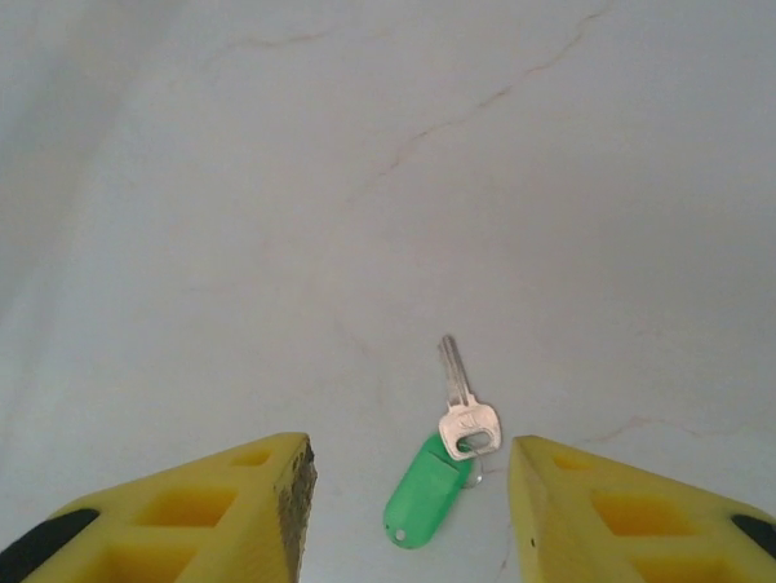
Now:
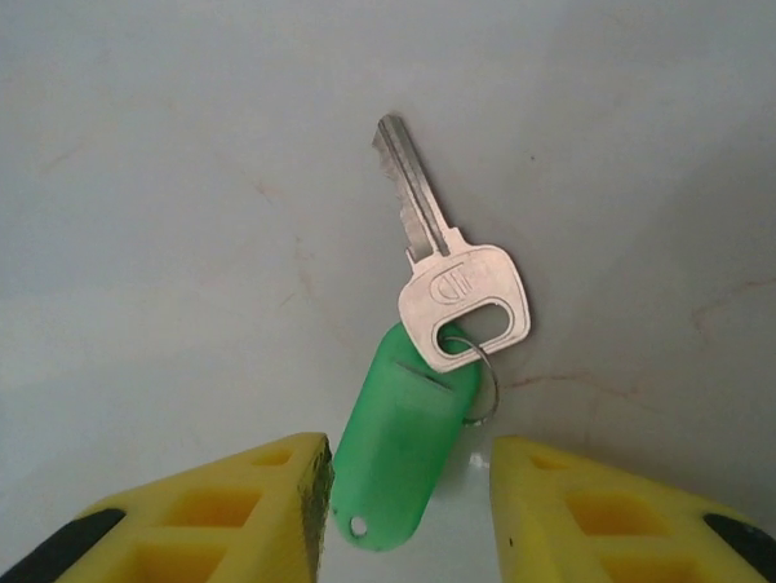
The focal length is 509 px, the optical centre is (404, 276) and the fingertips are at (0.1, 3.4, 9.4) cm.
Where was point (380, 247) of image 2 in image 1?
[432, 394]
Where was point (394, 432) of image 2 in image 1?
[429, 486]
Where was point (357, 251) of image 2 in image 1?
[418, 394]
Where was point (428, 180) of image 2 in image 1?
[462, 369]
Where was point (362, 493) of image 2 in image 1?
[408, 516]
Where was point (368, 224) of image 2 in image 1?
[427, 383]
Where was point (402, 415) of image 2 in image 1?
[432, 479]
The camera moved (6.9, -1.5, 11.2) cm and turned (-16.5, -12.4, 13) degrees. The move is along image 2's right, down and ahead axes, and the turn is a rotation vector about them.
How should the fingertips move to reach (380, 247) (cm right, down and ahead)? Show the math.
Match in image 1: (432, 394)
Lens distortion: small
With the camera's turn undone = (432, 394) rotated by (16.5, 12.4, -13) degrees = (553, 225)
Shift in x = 553 - 380 = 173 px
Pixels from centre = 553 - 404 = 149 px
Depth = (focal length * move right - pixels from centre * move ahead) / shift = (509 * 6.9 - 149 * 11.2) / 173 = (3512.1 - 1668.8) / 173 = 1843.3 / 173 = 10.7 cm
Right of the camera = (x - centre x) * depth / focal length = (380 - 404) * 10.7 / 509 = -0.5 cm
Down from the camera = (y - centre y) * depth / focal length = (247 - 276) * 10.7 / 509 = -0.6 cm
From the fingertips = (right, down, depth) - fingertips = (-0.5, -0.6, 10.7) - (0.1, 3.4, 9.4) = (-0.6, -4.0, 1.3) cm
Would closing now pinch that exact spot? no
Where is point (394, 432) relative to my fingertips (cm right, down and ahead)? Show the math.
Match in image 1: (429, 486)
Lens distortion: small
With the camera's turn undone = (429, 486) rotated by (16.5, 12.4, -13) degrees = (566, 312)
Shift in x = 566 - 394 = 172 px
Pixels from centre = 566 - 404 = 162 px
Depth = (focal length * move right - pixels from centre * move ahead) / shift = (509 * 6.9 - 162 * 11.2) / 172 = (3512.1 - 1814.4) / 172 = 1697.7 / 172 = 9.9 cm
Right of the camera = (x - centre x) * depth / focal length = (394 - 404) * 9.9 / 509 = -0.2 cm
Down from the camera = (y - centre y) * depth / focal length = (432 - 276) * 9.9 / 509 = 3.0 cm
From the fingertips = (right, down, depth) - fingertips = (-0.2, 3.0, 9.9) - (0.1, 3.4, 9.4) = (-0.3, -0.4, 0.5) cm
Would closing now pinch that exact spot? maybe
